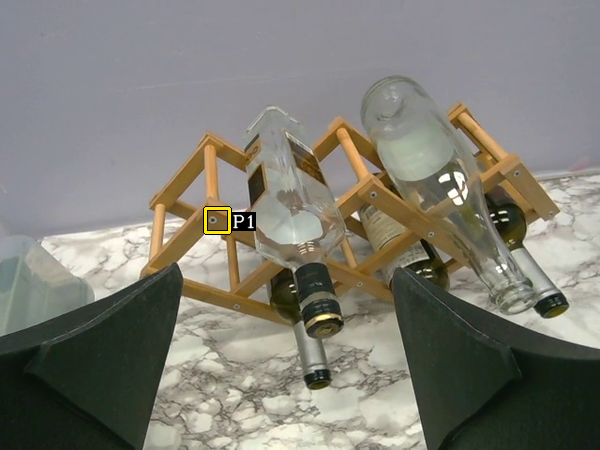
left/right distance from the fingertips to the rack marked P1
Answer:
left by 7.1 cm
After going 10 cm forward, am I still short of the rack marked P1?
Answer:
yes
